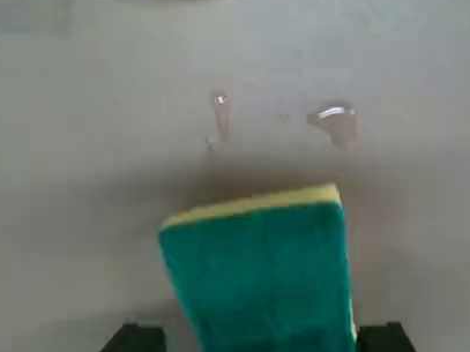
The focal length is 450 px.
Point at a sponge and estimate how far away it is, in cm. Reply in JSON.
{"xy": [256, 263], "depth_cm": 15.9}
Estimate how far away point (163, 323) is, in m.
0.200
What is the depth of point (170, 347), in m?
0.203
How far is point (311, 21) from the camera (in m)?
0.173
